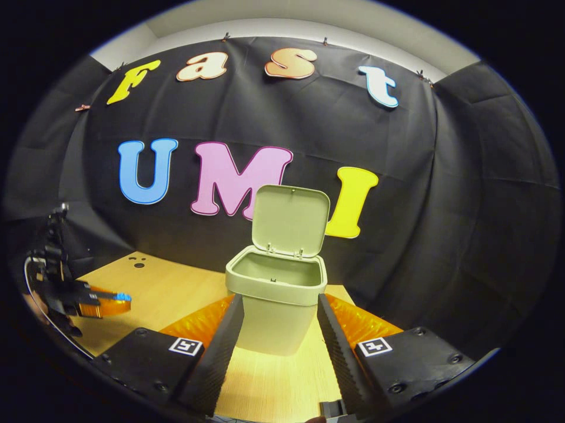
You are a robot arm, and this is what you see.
What is the distance between the camera and pixel (215, 272) (meters)? Roughly is fine. 0.80 meters
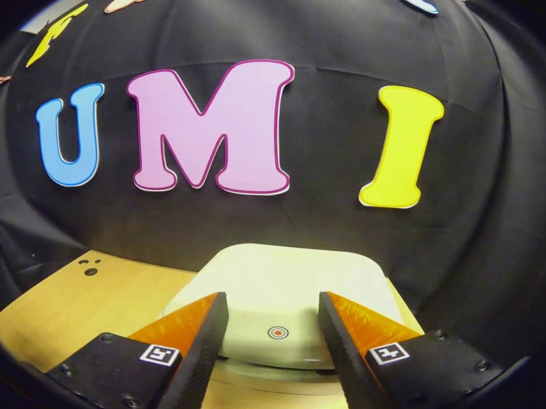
What is the distance between the camera and pixel (282, 149) (meters)? Roughly is fine. 0.41 meters
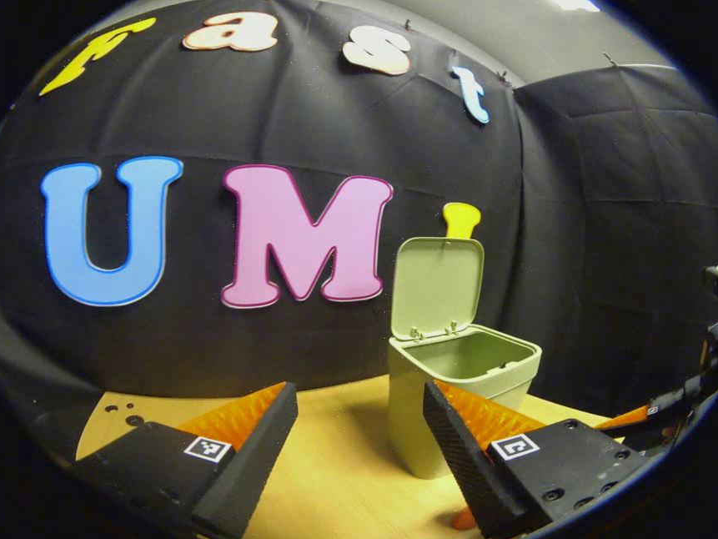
What is the distance between the camera and pixel (569, 334) (meters)? Roughly is fine. 0.70 meters
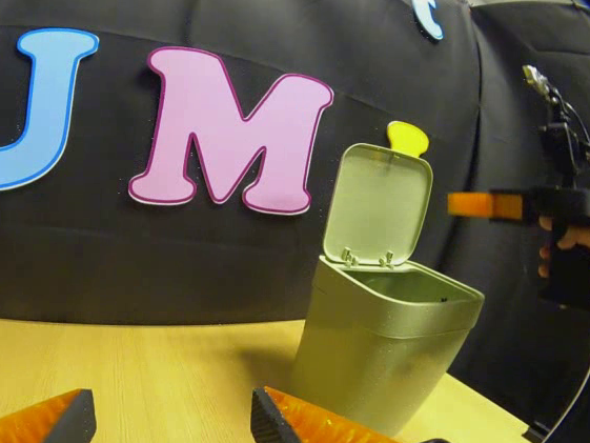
What is the distance between the camera and pixel (255, 273) (meters)? Roughly is fine. 0.65 meters
